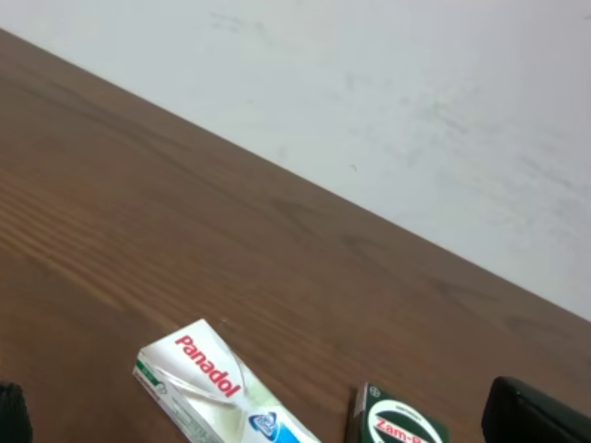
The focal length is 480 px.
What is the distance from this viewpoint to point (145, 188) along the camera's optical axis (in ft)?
1.47

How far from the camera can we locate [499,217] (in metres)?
0.59

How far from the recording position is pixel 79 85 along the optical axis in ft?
1.88

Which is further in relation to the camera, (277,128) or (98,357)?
(277,128)

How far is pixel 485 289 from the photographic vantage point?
582mm

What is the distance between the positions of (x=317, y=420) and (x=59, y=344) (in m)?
0.17

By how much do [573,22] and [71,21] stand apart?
56.0 centimetres

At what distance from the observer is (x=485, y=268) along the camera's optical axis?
0.63m

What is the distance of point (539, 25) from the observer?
1.652ft

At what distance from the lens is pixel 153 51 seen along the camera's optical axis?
0.58 m

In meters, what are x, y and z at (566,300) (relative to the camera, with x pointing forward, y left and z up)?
(0.624, -0.331, -0.097)

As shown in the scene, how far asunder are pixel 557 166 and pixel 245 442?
1.556ft

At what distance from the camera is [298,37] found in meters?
0.55

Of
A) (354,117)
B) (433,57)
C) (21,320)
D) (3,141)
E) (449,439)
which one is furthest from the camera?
(354,117)

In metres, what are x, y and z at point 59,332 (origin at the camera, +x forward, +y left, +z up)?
(0.281, 0.145, -0.069)

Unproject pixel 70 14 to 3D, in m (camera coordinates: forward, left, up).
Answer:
(0.582, 0.283, 0.261)

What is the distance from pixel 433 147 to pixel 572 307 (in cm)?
27.1

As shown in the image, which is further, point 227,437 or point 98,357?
point 98,357

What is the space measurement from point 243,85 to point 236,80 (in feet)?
0.03

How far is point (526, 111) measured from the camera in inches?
21.23

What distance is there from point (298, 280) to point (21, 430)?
35.3cm

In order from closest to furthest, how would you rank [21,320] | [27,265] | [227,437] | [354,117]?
1. [227,437]
2. [21,320]
3. [27,265]
4. [354,117]

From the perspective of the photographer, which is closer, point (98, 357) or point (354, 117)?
point (98, 357)
